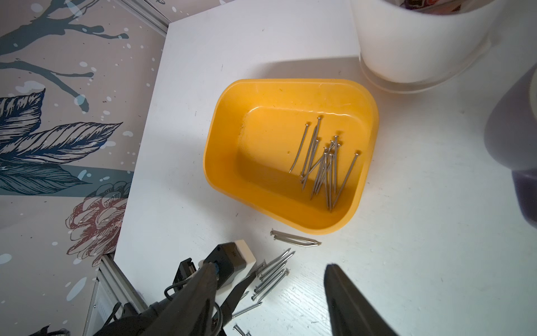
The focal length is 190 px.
Along where the gripper points, the separation between its tips and the white cutlery holder @ 421,44 is 11.6 centimetres.
Along where the gripper points, the separation between its tips and the yellow storage box @ 232,146 is 26.7 centimetres.
For a straight-on approach to the white cutlery holder @ 421,44, shift the end effector 12.2 centimetres right and 10.2 centimetres up.
The lateral offset of the yellow storage box @ 232,146 from the gripper fingertips is 7.0 centimetres left.
